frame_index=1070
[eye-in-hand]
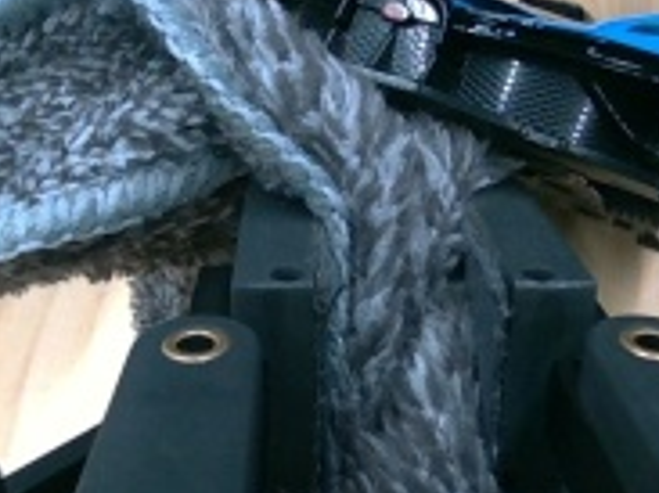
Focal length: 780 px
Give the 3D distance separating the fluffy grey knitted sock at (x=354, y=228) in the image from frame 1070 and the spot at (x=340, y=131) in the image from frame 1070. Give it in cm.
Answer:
1.2 centimeters
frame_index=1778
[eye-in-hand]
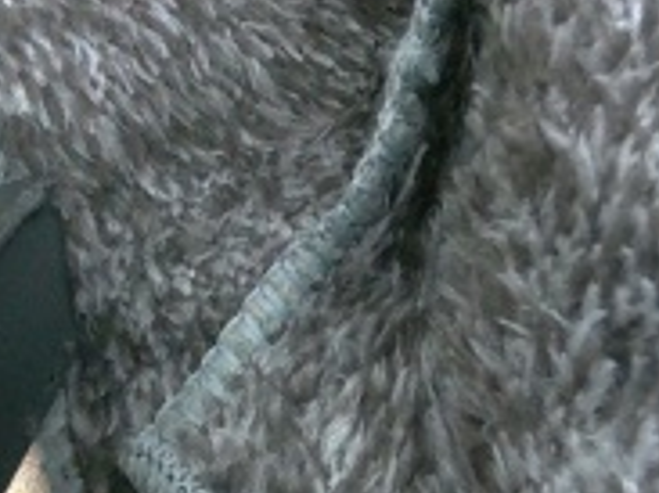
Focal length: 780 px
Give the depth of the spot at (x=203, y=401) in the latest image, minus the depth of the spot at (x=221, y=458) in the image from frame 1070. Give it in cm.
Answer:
2.7 centimeters
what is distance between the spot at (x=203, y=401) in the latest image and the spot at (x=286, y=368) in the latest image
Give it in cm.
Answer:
1.0 centimeters
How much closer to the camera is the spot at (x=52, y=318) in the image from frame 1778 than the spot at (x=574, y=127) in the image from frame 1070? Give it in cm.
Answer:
2.2 centimeters
